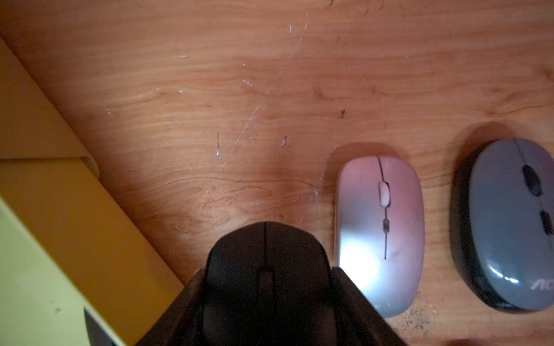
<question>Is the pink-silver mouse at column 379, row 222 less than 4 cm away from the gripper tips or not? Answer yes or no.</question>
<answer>No.</answer>
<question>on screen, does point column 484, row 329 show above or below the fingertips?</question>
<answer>Below.</answer>
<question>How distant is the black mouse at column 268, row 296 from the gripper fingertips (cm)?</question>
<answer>3 cm.</answer>
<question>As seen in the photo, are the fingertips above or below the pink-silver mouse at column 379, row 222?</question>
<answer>Below.</answer>
